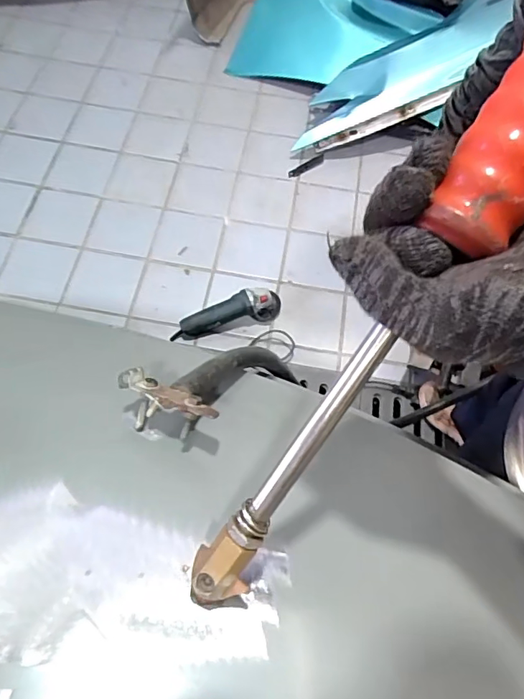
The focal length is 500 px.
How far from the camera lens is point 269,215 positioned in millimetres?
1639

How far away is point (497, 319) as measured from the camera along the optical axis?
21.8cm

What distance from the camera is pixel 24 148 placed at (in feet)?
5.475

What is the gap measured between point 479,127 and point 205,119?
1.629m

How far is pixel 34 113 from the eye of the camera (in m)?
1.664

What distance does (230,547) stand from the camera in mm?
289

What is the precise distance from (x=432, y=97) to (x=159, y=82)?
0.898 m

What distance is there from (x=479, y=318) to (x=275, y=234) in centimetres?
144.4

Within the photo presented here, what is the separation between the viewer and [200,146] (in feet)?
5.510

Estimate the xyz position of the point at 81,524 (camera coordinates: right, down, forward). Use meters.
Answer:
(-0.122, 0.118, 0.335)

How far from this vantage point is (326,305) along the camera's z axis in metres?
1.519

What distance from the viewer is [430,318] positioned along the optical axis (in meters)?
0.227

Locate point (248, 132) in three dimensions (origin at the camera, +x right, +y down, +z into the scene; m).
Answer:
(-0.048, -0.738, 1.685)

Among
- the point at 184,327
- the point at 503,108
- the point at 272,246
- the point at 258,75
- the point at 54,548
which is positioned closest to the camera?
the point at 503,108

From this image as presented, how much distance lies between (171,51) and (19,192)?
80.6 centimetres

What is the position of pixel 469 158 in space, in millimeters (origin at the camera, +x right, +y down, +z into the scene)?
(97, -89, 232)

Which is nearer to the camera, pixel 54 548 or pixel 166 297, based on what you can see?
pixel 54 548

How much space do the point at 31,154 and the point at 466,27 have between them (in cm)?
150.0

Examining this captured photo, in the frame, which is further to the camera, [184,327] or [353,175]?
[353,175]

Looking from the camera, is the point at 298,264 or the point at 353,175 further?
the point at 353,175

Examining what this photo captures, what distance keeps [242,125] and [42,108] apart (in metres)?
0.676

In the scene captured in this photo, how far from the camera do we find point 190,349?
139.4 centimetres

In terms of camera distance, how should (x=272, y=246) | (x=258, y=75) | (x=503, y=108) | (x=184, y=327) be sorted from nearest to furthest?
(x=503, y=108) < (x=184, y=327) < (x=272, y=246) < (x=258, y=75)
